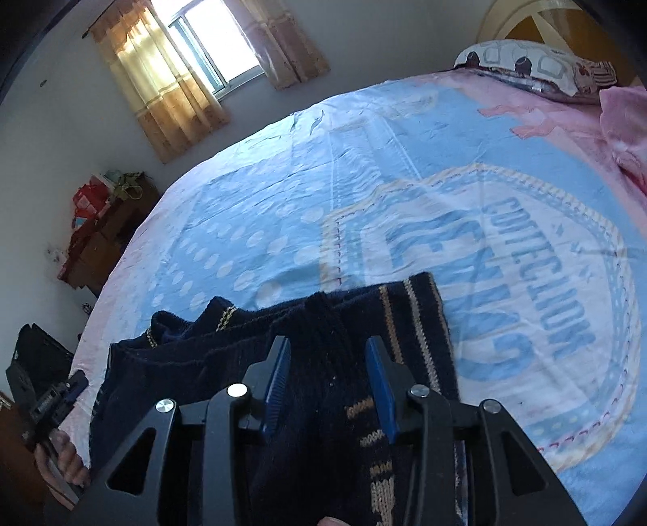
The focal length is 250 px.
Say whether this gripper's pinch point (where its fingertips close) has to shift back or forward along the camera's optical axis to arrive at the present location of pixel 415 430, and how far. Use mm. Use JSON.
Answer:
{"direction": "back", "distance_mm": 69}

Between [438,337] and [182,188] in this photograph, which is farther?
[182,188]

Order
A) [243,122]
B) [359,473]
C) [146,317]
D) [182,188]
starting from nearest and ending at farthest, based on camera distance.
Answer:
1. [359,473]
2. [146,317]
3. [182,188]
4. [243,122]

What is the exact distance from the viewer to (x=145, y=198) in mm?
1851

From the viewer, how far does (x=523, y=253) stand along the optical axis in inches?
6.50

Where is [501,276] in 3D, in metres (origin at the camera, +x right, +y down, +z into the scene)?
(0.141, 0.000, 0.166)

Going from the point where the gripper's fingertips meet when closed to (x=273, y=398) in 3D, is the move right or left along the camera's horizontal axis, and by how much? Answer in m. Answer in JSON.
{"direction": "left", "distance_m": 0.019}

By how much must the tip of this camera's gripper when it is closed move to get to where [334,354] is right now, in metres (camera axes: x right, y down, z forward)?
(0.005, 0.015, 0.031)

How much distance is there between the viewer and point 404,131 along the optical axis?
36.7 centimetres

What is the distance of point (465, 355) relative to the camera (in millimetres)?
147

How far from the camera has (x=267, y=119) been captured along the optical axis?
1.59m

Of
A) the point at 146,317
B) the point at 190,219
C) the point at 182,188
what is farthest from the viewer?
the point at 182,188

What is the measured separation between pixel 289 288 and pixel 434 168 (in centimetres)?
22.9

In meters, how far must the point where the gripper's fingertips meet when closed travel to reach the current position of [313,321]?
0.05

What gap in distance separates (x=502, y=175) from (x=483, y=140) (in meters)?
0.10

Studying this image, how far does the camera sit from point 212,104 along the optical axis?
143.5 centimetres

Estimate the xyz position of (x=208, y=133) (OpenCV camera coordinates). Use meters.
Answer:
(-0.936, -1.140, 1.608)

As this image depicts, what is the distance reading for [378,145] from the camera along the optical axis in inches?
14.38

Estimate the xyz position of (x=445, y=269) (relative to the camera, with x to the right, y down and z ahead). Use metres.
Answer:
(0.100, -0.006, 0.193)

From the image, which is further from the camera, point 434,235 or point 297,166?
point 297,166

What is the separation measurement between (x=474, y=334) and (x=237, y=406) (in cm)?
15.8

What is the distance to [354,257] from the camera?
234mm

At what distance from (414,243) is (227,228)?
12.33 inches

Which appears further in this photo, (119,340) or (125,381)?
(119,340)

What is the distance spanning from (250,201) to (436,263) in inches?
13.65

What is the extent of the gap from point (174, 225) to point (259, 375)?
63.1 cm

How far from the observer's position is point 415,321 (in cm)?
15.4
